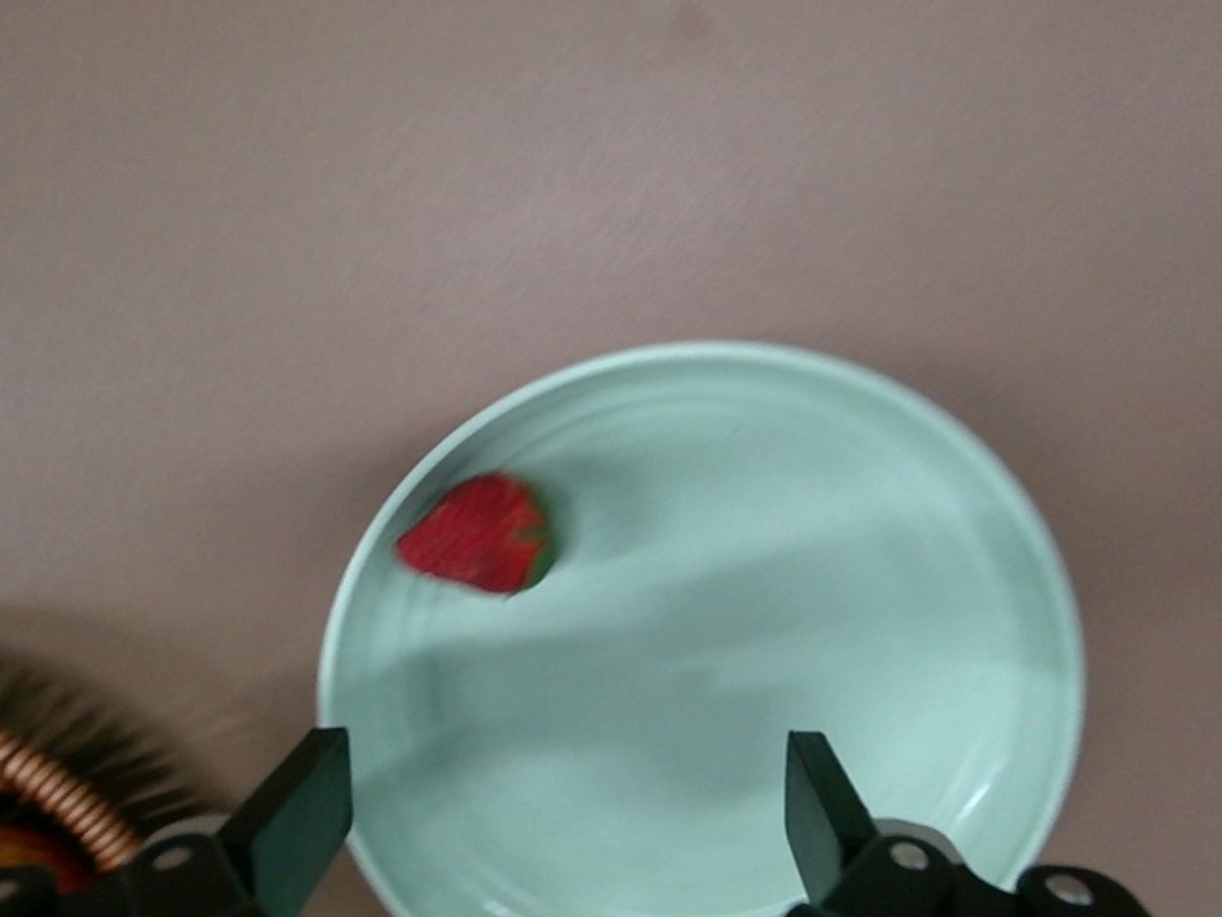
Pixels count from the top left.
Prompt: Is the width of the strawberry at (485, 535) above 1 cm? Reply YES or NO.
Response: YES

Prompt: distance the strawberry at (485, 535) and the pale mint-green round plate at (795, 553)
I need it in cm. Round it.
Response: 9

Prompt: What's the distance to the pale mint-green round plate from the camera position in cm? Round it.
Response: 21

